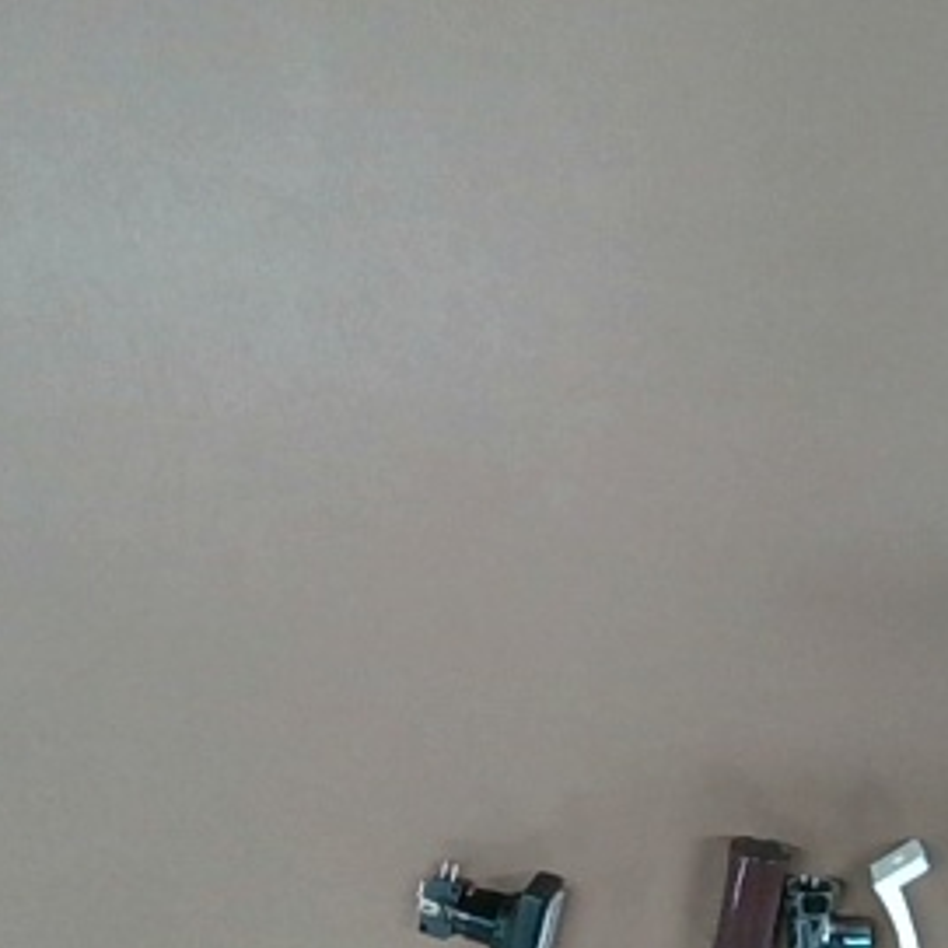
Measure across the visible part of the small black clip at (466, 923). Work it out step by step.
Actual span ~ 6.4 cm
Opposite edges: (419, 915), (554, 938)
Span in the image = sqrt((554 - 419)**2 + (938 - 915)**2) = 137 px
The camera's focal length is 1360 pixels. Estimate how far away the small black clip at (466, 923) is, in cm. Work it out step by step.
Distance from the camera = focal length * actual span / span in the image = 1360 * 6.4 / 137 = 63.5 cm
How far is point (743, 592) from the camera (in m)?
0.608
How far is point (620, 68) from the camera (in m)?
0.564
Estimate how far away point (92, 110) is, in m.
0.576
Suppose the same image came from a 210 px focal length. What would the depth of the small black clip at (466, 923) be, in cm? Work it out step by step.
Distance from the camera = focal length * actual span / span in the image = 210 * 6.4 / 137 = 9.8 cm
